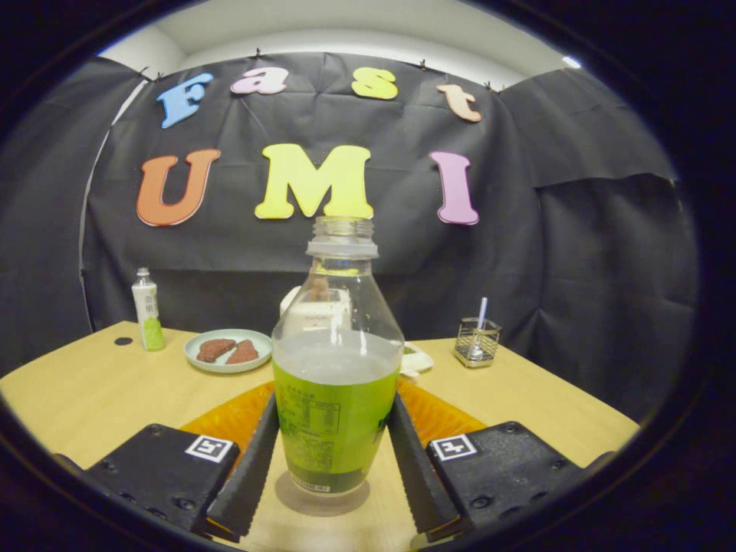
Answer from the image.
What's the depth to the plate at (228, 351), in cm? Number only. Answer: 44.7
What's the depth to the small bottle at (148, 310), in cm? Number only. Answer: 36.2
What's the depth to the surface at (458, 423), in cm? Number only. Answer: 8.5
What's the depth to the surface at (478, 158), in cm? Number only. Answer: 75.9
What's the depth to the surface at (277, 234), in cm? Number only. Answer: 63.0
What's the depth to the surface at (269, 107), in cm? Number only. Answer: 62.1
